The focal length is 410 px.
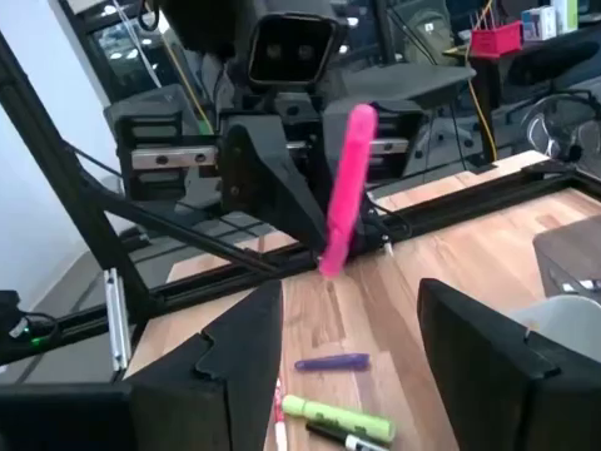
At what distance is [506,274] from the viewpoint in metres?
0.50

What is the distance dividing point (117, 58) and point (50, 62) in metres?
0.50

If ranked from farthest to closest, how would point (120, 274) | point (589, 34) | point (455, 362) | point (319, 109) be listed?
point (589, 34) → point (120, 274) → point (319, 109) → point (455, 362)

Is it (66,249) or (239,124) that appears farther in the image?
(66,249)

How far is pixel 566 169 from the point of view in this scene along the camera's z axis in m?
0.64

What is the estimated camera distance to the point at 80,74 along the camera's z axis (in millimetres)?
3297

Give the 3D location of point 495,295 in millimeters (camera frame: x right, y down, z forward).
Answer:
(235, 84, 479)

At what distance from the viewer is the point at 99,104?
3.44 m

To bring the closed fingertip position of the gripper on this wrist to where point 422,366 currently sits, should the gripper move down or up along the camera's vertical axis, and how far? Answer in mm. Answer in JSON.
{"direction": "down", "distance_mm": 130}

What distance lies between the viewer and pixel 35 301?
3169 millimetres

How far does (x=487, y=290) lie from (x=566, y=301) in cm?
15.8

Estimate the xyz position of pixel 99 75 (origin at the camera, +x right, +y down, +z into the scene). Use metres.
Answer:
(-1.675, -1.250, 3.433)

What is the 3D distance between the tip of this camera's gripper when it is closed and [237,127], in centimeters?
12.8

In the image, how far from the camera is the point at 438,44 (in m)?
3.00

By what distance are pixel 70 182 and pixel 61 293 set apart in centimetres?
313.8

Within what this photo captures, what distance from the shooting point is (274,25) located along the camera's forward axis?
0.672ft

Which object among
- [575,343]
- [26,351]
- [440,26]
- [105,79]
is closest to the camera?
[575,343]

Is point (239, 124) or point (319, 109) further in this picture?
point (319, 109)

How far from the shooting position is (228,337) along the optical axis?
0.07 m

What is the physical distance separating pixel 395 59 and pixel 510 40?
40.83 inches

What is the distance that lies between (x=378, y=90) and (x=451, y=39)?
2.37 meters

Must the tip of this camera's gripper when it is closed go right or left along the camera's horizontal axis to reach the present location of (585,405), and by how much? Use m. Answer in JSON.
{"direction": "right", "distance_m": 0.020}

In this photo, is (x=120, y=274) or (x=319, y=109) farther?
(x=120, y=274)

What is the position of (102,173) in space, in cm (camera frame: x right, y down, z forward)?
(-30.0, -7.9, 62.4)

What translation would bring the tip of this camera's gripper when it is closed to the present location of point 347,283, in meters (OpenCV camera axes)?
(0.055, 0.067, 0.491)

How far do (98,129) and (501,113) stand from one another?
3.45 meters

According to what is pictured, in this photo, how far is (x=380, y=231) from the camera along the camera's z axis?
2.152 feet
